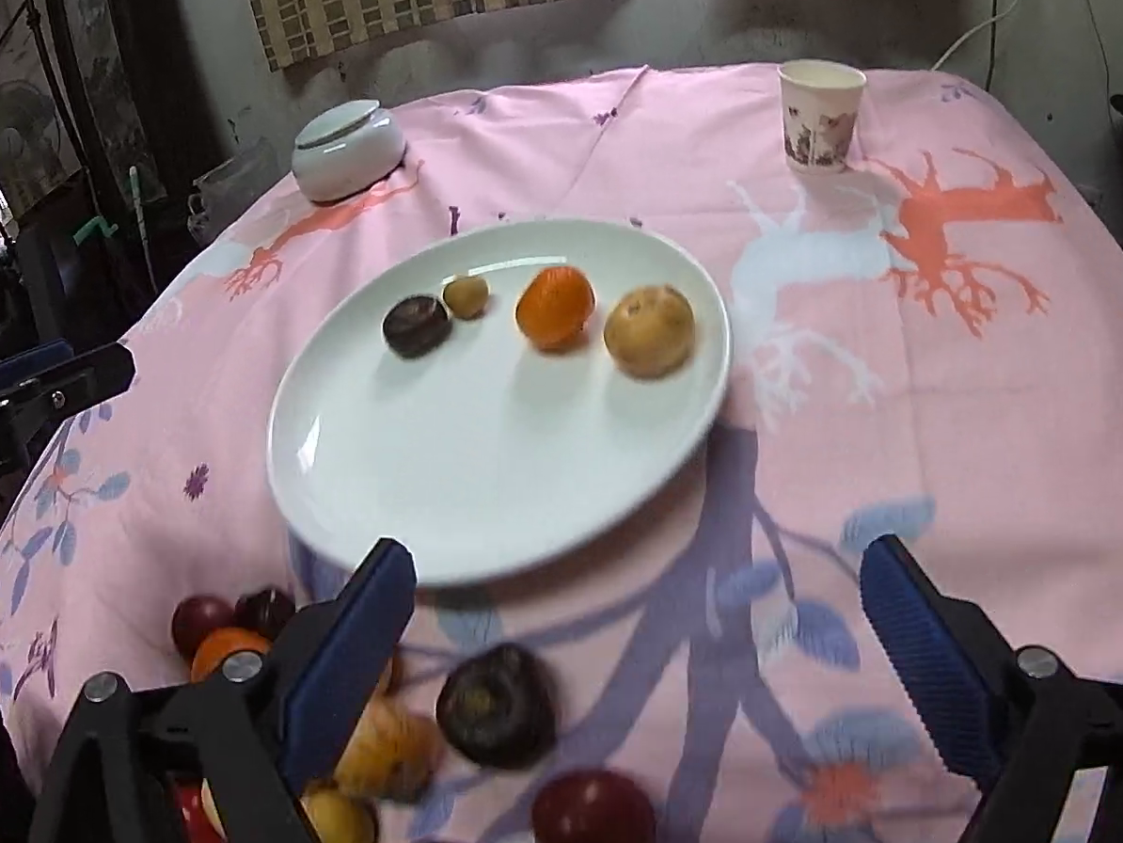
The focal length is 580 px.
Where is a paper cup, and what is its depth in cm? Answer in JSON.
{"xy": [818, 94], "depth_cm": 38.0}
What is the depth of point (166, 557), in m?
0.254
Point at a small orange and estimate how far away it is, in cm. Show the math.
Position in the image: (552, 310)
Endpoints: (526, 336), (585, 276)
Span in pixels = sqrt((585 - 526)^2 + (336 - 276)^2) = 84 px
True span: about 4.5 cm
Distance from the camera = focal length * true span / span in pixels = 580 * 4.5 / 84 = 31.1 cm
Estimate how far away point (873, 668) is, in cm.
18.4
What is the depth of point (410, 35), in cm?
107.4
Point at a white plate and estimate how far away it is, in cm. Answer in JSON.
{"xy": [489, 454], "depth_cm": 27.6}
